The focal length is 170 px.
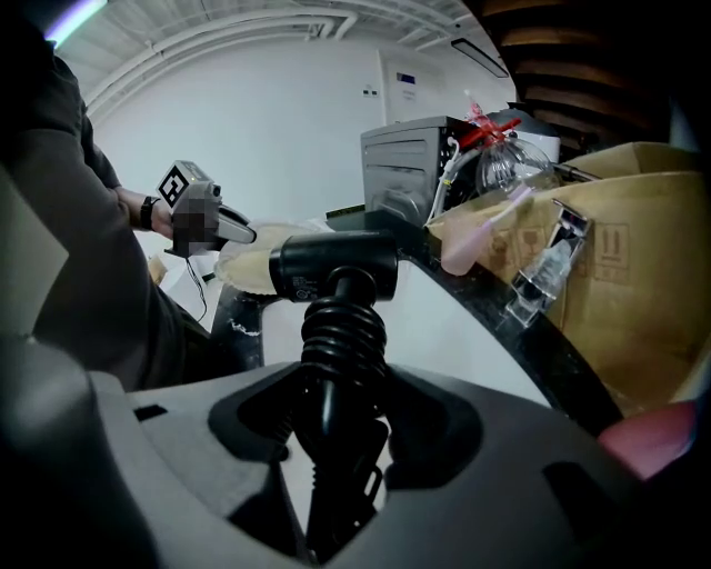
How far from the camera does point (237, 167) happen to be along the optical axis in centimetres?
136.2

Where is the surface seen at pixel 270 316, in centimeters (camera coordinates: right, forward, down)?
(-12.2, 25.1, 5.1)

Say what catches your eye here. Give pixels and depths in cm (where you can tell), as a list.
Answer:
- bag (262, 263)
- barrel (334, 266): 13.5 cm

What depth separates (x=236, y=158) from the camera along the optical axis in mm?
1303

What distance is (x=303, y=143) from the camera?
146.9cm

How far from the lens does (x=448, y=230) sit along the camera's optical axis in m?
0.303

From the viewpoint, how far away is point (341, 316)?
105 mm

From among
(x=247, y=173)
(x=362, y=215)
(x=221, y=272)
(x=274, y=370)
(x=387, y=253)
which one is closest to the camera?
(x=274, y=370)

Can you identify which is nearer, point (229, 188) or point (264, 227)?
point (264, 227)

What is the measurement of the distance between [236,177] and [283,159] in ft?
1.803

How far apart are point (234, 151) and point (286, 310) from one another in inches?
79.49

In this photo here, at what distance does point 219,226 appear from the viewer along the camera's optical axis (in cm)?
22.1

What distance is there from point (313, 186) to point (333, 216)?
1.528 ft

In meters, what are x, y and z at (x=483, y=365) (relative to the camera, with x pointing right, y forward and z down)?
(0.173, 0.164, 0.102)

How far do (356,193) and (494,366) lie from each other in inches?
89.24

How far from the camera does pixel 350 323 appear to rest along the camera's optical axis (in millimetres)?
105

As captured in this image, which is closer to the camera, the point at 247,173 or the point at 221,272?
the point at 221,272

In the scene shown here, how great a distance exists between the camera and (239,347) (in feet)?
0.660
